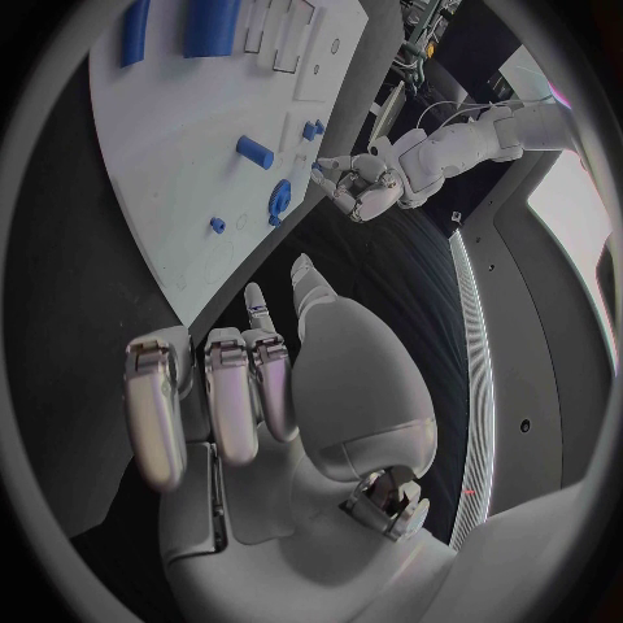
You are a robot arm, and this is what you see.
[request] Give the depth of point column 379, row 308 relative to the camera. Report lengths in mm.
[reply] 960 millimetres
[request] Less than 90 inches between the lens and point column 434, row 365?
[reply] Yes
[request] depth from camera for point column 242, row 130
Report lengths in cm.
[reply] 13.3 centimetres
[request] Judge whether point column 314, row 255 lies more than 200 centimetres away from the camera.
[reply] No
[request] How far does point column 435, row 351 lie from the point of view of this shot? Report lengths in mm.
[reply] 1036 millimetres
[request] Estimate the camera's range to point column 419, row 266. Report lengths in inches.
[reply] 54.1 inches
